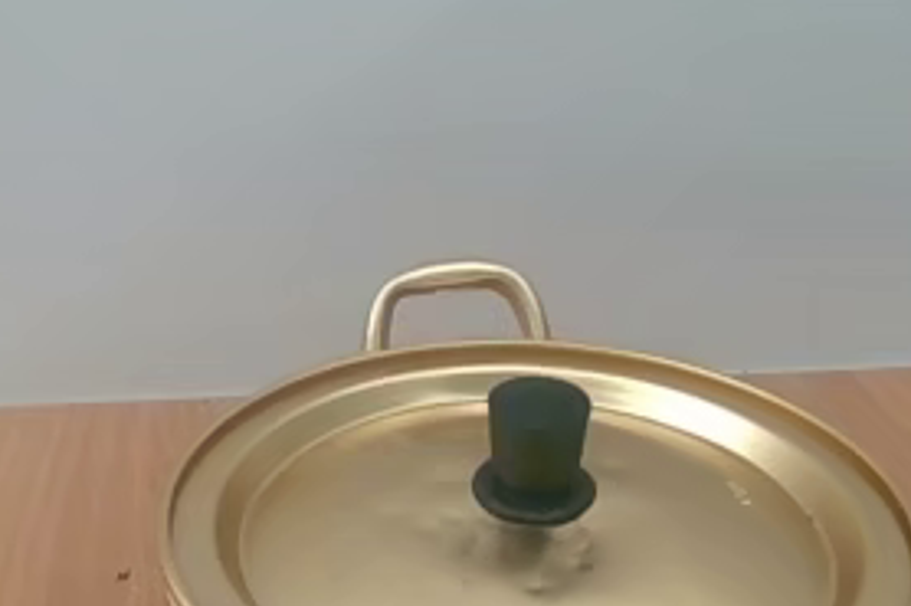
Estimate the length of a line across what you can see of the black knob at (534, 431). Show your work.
Real size ≈ 3.3 cm
Endpoints: (534, 378), (534, 525)
Size in the image = 525 - 378 = 147 px
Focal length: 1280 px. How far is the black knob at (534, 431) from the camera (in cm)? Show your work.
Depth = focal length * real size / size in the image = 1280 * 3.3 / 147 = 28.7 cm
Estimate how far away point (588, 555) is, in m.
0.28
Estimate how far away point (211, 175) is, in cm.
45.6
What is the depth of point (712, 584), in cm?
26.9
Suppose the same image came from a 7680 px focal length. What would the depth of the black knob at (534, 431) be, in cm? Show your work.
Depth = focal length * real size / size in the image = 7680 * 3.3 / 147 = 172.4 cm
